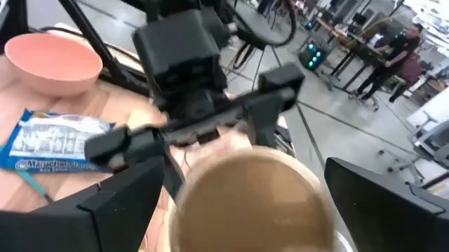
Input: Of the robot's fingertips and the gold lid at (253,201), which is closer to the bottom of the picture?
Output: the gold lid at (253,201)
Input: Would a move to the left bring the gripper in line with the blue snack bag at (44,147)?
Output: yes
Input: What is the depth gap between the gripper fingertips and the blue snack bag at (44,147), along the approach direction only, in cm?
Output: 22.0
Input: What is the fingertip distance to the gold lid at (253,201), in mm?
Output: 27
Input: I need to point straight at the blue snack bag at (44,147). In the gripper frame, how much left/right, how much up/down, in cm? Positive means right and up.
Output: -28.9, -9.6
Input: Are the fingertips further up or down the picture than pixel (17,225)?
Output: up
